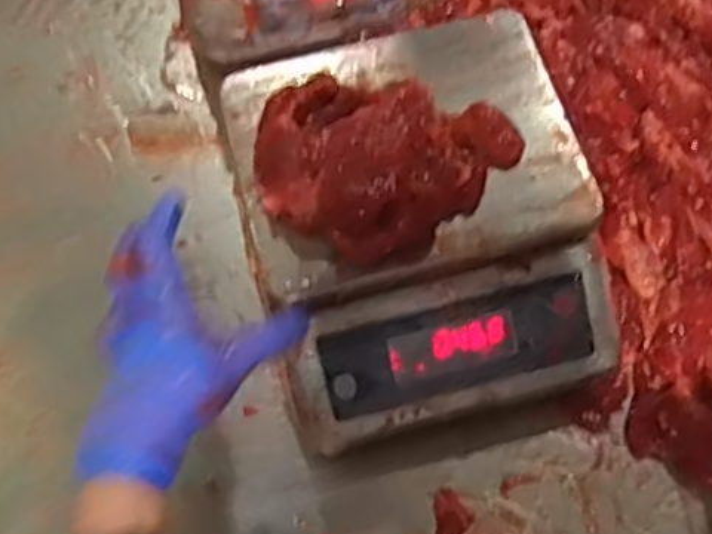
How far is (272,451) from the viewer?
0.605 metres

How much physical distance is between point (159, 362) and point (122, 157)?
0.340m

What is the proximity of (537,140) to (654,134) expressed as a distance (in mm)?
138

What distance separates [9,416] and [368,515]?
27.9 cm

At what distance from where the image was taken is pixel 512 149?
0.571m

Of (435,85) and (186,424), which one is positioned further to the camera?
(435,85)

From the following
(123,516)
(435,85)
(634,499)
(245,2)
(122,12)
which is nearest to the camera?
(123,516)

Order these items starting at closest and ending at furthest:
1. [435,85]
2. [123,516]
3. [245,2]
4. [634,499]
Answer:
[123,516]
[634,499]
[435,85]
[245,2]

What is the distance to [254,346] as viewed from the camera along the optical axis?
0.469 meters

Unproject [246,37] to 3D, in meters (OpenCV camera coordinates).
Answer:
(-0.089, -0.188, 0.747)

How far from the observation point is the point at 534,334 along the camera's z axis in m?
0.576

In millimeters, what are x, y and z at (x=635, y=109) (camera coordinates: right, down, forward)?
(219, -122, 677)

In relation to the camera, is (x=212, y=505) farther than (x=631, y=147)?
No

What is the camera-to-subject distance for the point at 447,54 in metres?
0.636

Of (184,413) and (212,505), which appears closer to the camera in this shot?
(184,413)

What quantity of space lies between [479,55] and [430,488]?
0.308 m

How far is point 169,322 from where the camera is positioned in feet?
1.524

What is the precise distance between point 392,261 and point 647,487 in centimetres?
23.6

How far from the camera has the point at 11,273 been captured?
703 mm

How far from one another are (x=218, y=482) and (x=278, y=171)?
21.8cm

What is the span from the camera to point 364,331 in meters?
0.560

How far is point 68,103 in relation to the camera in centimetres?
77.4

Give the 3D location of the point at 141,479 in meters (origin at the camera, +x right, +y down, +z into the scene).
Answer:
(-0.100, 0.100, 0.402)
